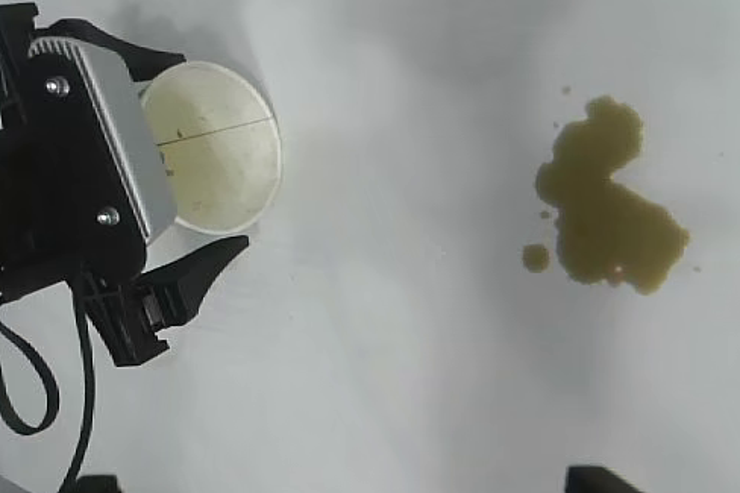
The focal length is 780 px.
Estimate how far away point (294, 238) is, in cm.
39.8
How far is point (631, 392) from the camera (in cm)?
30.6
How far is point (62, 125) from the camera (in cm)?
26.6
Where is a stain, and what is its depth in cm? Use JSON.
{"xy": [617, 238], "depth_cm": 30.0}
